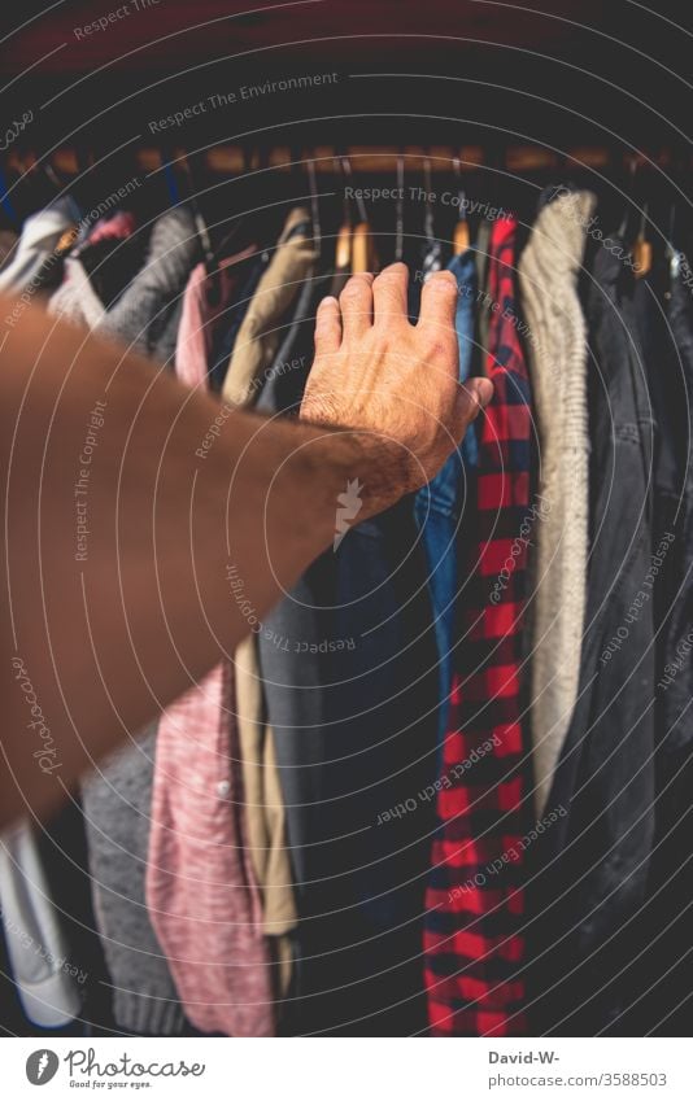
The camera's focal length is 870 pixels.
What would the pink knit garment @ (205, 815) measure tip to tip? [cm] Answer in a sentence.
The real-world length of the pink knit garment @ (205, 815) comes to approximately 63.3 centimeters.
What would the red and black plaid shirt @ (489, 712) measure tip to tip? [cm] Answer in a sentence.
The overall length of the red and black plaid shirt @ (489, 712) works out to 68.7 centimeters.
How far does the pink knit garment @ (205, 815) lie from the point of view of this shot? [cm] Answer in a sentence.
The image puts the pink knit garment @ (205, 815) at a depth of 71.1 centimeters.
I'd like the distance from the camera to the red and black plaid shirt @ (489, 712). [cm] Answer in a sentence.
Along the camera's viewing axis, the red and black plaid shirt @ (489, 712) is 72.9 centimeters out.
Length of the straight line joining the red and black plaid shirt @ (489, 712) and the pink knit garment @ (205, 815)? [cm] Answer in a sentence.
Measured in 3D, the distance from the red and black plaid shirt @ (489, 712) to the pink knit garment @ (205, 815) is 25.0 centimeters.
